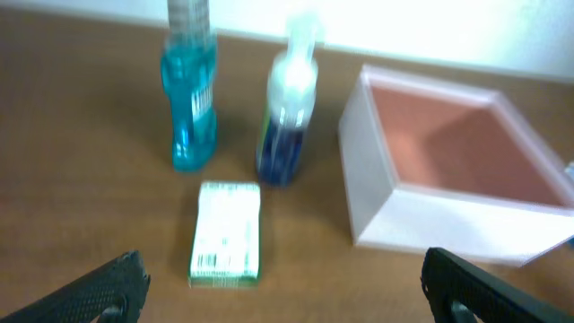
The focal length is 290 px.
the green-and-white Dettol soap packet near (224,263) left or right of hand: left
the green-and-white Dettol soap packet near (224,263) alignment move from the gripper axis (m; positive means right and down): [-0.050, 0.099]
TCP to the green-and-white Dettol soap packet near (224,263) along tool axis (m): 0.099
